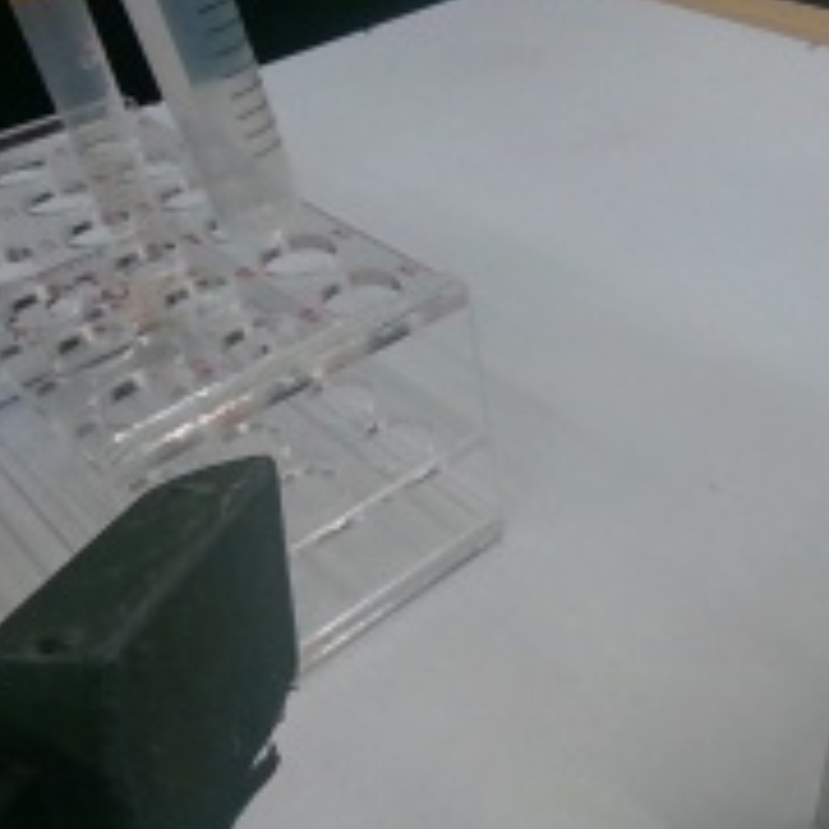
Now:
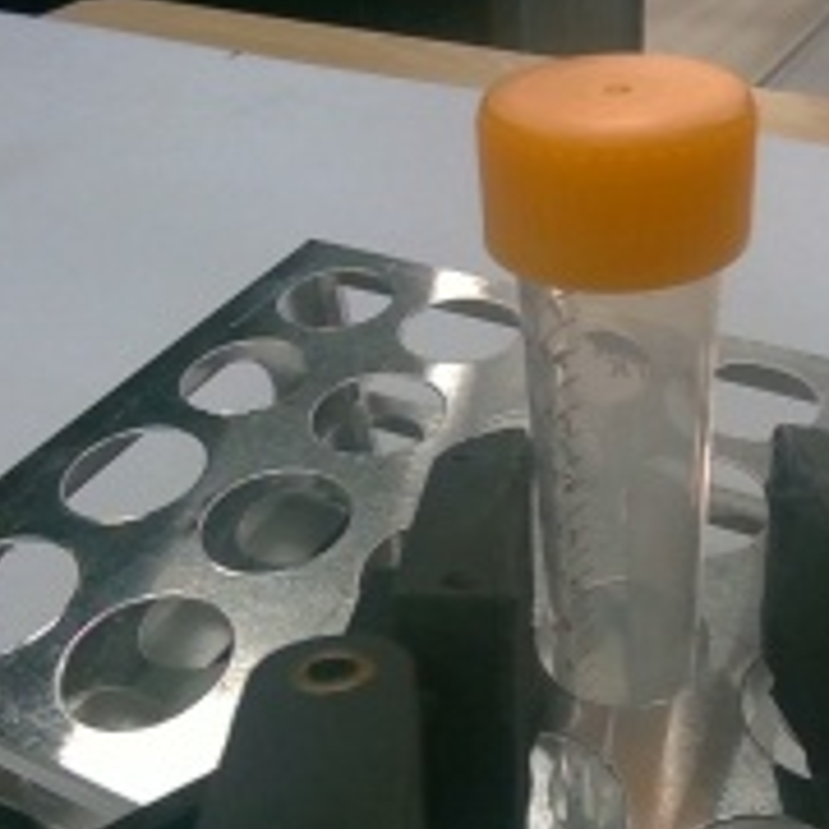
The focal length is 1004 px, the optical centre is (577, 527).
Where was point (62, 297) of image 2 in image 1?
[704, 263]
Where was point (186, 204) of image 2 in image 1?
[799, 190]
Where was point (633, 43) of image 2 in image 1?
out of view
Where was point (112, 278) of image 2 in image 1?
[746, 252]
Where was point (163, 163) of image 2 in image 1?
[768, 147]
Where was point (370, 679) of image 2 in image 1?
on the gripper
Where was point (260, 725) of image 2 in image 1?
on the gripper
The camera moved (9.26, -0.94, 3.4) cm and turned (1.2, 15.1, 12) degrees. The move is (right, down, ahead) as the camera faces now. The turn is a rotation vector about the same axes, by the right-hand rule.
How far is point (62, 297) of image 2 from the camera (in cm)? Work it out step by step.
Match in image 1: (704, 263)
Lens distortion: small
Corrected for the turn = (704, 263) rotated by (-1.2, -15.1, -12) degrees = (384, 290)
Shift in x = 384 - 62 = 322 px
Pixels from centre = 384 - 577 = -193 px
Depth = (focal length * move right - pixels from centre * move ahead) / shift = (1004 * 9.26 - (-193) * 3.4) / 322 = (9297.04 - (-656.2)) / 322 = 9953.24 / 322 = 30.9 cm
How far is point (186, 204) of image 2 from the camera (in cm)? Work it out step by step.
Match in image 1: (799, 190)
Lens distortion: small
Corrected for the turn = (799, 190) rotated by (-1.2, -15.1, -12) degrees = (461, 207)
Shift in x = 461 - 186 = 275 px
Pixels from centre = 461 - 577 = -116 px
Depth = (focal length * move right - pixels from centre * move ahead) / shift = (1004 * 9.26 - (-116) * 3.4) / 275 = (9297.04 - (-394.4)) / 275 = 9691.44 / 275 = 35.2 cm
